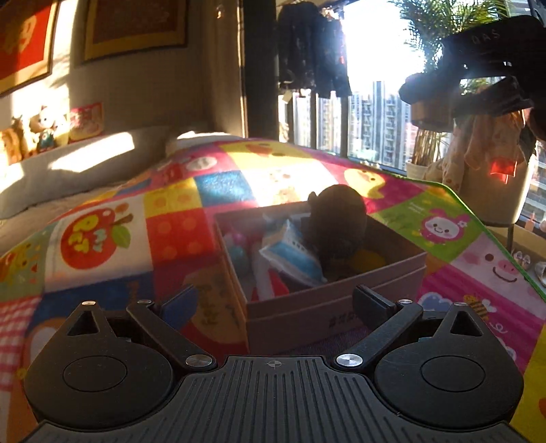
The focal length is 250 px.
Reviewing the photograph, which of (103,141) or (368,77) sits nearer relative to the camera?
(103,141)

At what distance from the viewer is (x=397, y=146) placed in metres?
2.46

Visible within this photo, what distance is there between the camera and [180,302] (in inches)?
4.63

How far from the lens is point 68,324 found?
0.07 m

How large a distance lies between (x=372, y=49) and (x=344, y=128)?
1.11 metres

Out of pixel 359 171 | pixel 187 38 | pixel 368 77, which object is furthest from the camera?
pixel 368 77

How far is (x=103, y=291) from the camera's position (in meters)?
0.29

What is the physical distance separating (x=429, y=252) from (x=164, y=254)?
1.386 feet

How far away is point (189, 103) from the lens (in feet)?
4.50

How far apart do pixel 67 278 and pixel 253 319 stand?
0.32 meters

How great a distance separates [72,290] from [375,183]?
66.0 cm

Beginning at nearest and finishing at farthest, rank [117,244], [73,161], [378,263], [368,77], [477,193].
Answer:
[378,263], [117,244], [477,193], [73,161], [368,77]

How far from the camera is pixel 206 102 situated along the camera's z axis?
4.384 ft

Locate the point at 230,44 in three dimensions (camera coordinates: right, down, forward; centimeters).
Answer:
(-19.9, -83.3, 94.8)

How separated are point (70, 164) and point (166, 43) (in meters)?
0.92

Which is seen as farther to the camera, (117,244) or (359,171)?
(359,171)

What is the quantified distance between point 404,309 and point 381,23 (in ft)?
9.12

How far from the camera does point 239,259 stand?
309mm

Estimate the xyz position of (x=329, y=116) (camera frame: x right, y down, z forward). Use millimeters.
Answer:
(754, -1459, 3144)

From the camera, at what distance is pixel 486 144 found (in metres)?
0.62

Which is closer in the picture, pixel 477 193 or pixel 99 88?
pixel 477 193

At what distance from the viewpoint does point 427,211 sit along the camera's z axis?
1.541ft

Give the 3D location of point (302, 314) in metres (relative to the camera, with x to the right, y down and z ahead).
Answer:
(0.024, 0.073, 0.199)
